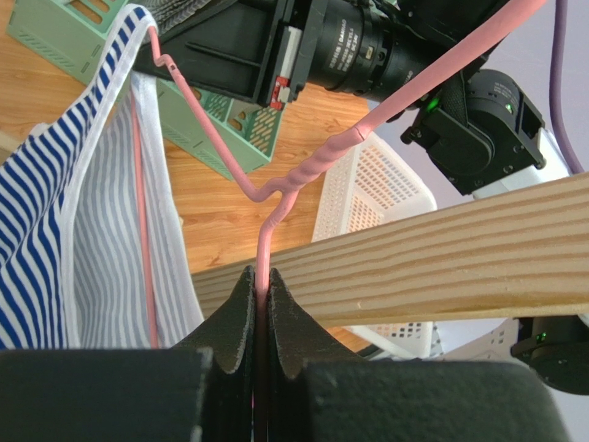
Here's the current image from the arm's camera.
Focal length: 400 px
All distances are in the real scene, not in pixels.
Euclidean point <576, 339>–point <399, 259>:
28.0cm.
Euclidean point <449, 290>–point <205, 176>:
45.4cm.
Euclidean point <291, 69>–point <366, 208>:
59.8cm.
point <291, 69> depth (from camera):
24.7cm.
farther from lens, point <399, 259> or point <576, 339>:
Point <576, 339>.
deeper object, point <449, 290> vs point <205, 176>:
Point <205, 176>.
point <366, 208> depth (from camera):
82.3cm.
